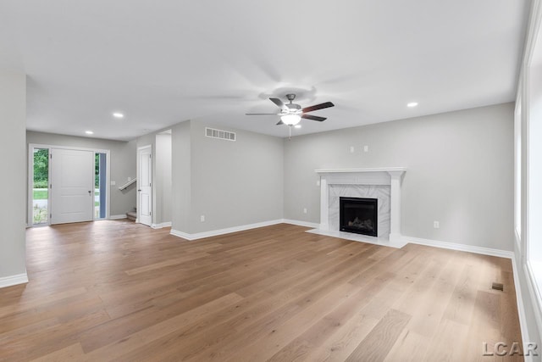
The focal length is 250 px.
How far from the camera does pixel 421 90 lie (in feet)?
11.4

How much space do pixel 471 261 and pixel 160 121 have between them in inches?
244

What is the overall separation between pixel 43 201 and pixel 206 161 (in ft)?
21.1

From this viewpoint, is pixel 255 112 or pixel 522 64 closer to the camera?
pixel 522 64

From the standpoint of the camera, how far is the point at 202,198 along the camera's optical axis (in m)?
5.38

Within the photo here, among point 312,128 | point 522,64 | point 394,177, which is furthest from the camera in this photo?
point 312,128

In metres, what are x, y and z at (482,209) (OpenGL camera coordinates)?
(3.54, -0.48, -4.17)

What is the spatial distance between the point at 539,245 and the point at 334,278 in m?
1.88

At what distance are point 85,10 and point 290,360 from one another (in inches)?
116

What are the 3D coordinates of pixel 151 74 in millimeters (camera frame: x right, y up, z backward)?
(-1449, 1290, -3004)

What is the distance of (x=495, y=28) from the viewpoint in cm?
207

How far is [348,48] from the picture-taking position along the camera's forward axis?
2424 mm

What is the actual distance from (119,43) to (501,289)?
4.75 metres

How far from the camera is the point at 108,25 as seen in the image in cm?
207

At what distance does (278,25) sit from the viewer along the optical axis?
6.81 ft

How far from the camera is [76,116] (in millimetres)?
5027

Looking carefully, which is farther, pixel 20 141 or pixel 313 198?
pixel 313 198

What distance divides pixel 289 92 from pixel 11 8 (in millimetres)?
2808

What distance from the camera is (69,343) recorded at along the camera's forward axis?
72.6 inches

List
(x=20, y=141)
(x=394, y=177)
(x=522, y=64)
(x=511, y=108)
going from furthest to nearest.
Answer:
1. (x=394, y=177)
2. (x=511, y=108)
3. (x=20, y=141)
4. (x=522, y=64)

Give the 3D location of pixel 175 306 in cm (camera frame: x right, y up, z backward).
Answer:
(-92, -121, -241)

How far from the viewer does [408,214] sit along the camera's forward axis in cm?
498
